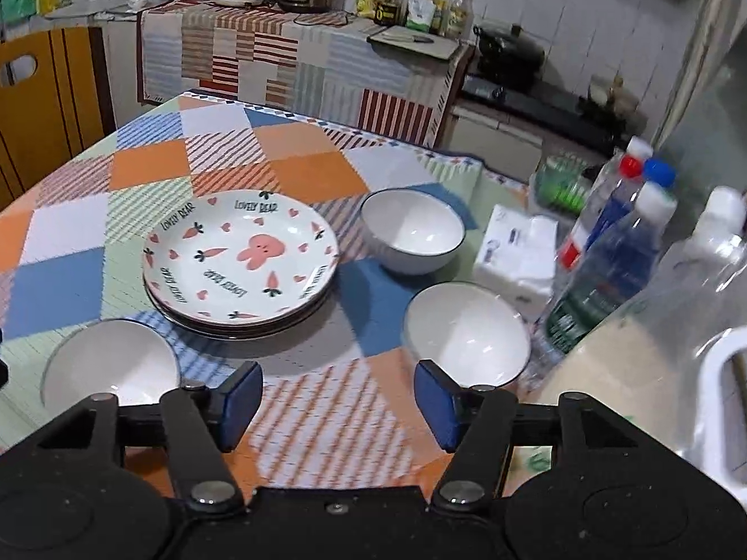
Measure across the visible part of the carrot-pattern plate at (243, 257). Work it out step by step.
Physical size ≈ 19.8 cm
Edges: (142, 269), (337, 247)
Size in the image = √((337 − 142)² + (269 − 247)²) = 196 px
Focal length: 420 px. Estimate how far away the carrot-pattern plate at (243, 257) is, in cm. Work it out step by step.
Distance from the camera = focal length × physical size / size in the image = 420 × 19.8 / 196 = 42.4 cm
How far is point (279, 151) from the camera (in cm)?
65.3
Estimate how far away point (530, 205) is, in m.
0.538
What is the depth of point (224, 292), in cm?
40.4
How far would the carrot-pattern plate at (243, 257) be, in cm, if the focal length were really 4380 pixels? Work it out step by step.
Distance from the camera = focal length × physical size / size in the image = 4380 × 19.8 / 196 = 442.5 cm
